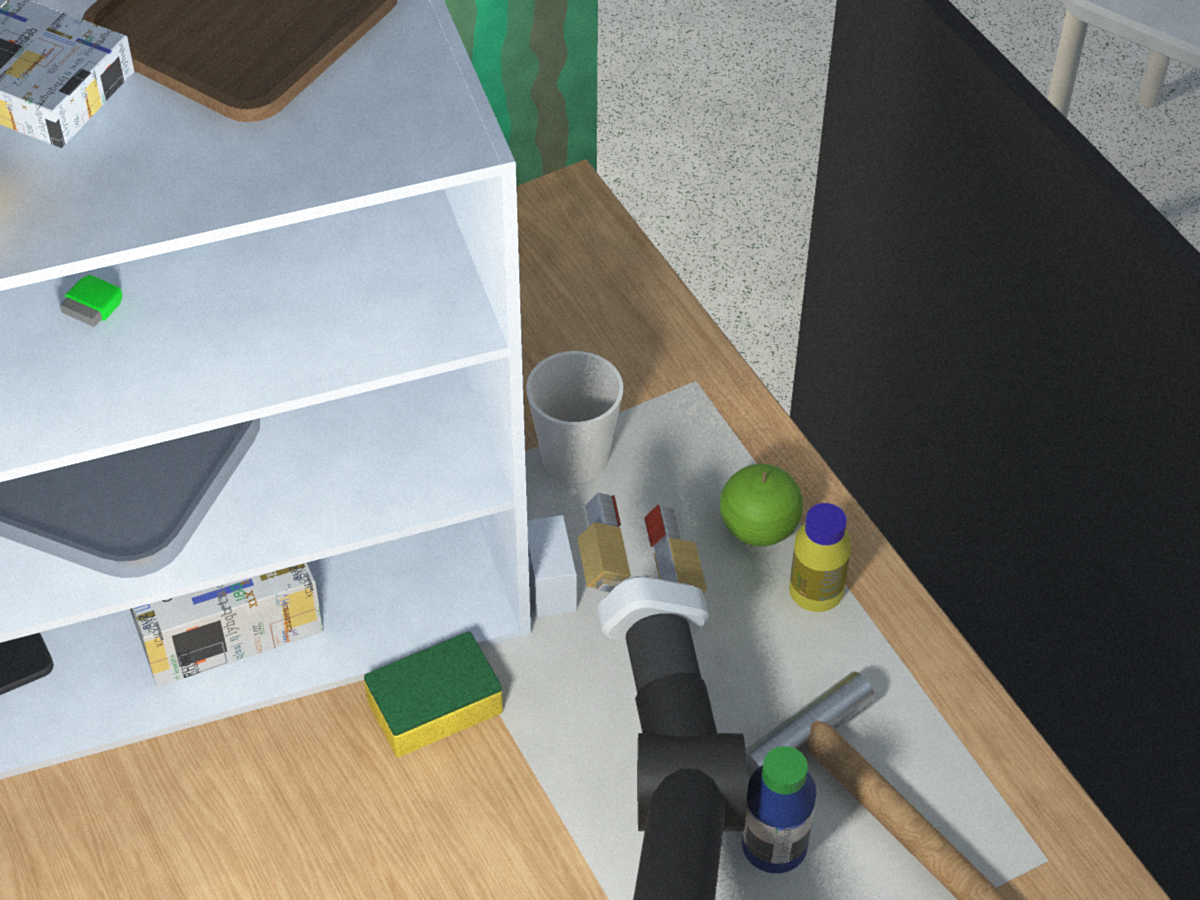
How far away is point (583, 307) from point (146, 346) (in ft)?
1.81

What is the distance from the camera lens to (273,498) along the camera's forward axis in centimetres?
158.0

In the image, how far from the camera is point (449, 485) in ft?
5.21

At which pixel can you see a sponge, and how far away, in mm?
(433, 693), 1639 mm

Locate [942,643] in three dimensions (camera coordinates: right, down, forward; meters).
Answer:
(0.261, 0.147, 1.713)

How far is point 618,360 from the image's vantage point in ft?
6.20

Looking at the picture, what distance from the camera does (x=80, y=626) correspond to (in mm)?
1708

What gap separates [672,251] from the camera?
2967mm

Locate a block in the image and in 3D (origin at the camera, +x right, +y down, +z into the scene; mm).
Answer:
(551,567), at (-37, 88, 1694)

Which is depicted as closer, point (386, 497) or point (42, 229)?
point (42, 229)

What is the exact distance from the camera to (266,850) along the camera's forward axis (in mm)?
1600

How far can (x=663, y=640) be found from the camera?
1577 millimetres

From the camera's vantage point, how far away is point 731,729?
1664 mm

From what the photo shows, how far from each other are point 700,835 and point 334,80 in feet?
1.74

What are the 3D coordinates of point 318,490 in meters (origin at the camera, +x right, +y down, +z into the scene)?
(-0.198, 0.029, 1.584)

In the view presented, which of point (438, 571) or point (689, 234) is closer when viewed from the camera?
point (438, 571)

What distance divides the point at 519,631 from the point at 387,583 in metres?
0.11

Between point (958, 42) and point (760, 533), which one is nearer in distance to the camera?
point (760, 533)

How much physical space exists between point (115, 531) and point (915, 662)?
601mm
